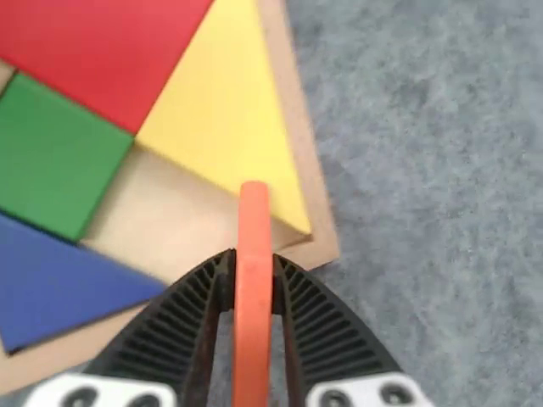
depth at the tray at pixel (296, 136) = 5.4 in
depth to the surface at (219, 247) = 5.4 in
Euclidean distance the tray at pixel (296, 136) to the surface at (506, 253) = 4.9 in
